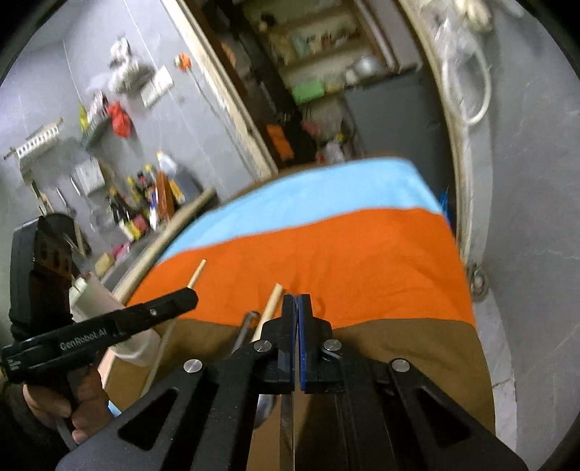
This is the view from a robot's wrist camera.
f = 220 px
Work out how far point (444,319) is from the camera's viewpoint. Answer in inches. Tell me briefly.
5.2 inches.
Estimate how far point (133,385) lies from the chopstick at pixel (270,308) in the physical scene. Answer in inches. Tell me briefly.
About 8.4 inches, straight-line.
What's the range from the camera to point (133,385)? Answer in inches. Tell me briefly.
Estimated at 7.2 inches.
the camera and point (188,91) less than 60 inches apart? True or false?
true
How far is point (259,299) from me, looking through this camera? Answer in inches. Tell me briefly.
Close to 8.9 inches.
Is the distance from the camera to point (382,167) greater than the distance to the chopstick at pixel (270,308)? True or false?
true
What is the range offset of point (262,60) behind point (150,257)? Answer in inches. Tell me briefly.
I'd say 23.5 inches.
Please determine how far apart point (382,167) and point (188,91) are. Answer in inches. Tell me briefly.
I'd say 28.2 inches.
